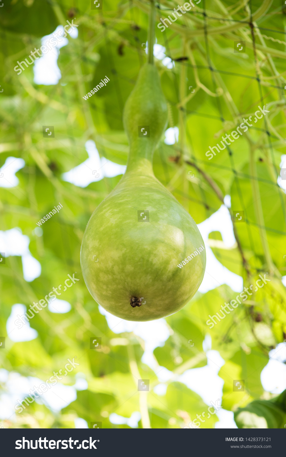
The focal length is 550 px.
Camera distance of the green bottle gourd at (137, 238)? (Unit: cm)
roughly 56.2 centimetres
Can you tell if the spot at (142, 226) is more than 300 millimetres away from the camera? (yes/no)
yes
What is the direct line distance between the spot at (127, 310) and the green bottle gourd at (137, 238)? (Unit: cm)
roughly 8.3 centimetres
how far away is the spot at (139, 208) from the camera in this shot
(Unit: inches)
roughly 22.8 inches
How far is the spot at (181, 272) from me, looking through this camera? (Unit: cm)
roughly 57.6 centimetres
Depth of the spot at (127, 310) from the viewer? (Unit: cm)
roughly 58.8 centimetres
